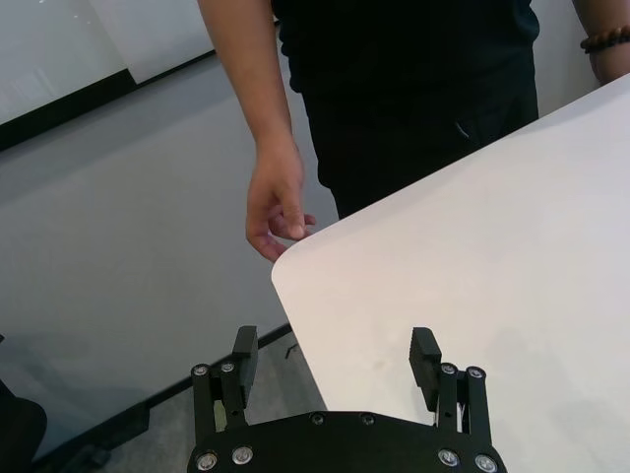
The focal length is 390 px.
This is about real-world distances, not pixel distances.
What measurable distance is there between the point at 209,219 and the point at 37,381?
83.5 centimetres

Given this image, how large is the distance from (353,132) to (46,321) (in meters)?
1.224

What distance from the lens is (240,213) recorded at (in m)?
1.295

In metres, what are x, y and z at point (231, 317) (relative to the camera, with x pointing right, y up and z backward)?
(-0.298, -0.292, -1.464)

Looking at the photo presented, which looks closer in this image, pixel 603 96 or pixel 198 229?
pixel 603 96

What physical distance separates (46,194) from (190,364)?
0.788m

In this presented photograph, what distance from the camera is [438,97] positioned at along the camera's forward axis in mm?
509

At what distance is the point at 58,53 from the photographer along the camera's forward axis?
3.113 feet

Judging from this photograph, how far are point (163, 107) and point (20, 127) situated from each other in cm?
35.9

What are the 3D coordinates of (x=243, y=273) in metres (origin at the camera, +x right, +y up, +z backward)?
(-0.242, -0.118, -1.398)

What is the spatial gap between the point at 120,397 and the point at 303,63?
57.01 inches

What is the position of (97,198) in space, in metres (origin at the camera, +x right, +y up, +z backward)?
(-0.625, 0.124, -1.129)

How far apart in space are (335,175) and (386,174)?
86mm

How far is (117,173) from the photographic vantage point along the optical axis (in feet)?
3.660

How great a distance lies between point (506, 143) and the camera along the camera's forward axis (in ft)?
1.445

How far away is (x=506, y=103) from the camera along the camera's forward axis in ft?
1.757

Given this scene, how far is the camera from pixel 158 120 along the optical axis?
1.090 metres

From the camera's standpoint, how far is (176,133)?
112.0 cm

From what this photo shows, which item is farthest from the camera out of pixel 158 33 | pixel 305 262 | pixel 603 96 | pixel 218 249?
pixel 218 249

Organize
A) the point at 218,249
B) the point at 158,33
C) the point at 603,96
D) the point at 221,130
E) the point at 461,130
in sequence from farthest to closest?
1. the point at 218,249
2. the point at 221,130
3. the point at 158,33
4. the point at 461,130
5. the point at 603,96

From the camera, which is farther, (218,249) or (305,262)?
(218,249)

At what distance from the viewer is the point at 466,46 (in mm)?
473
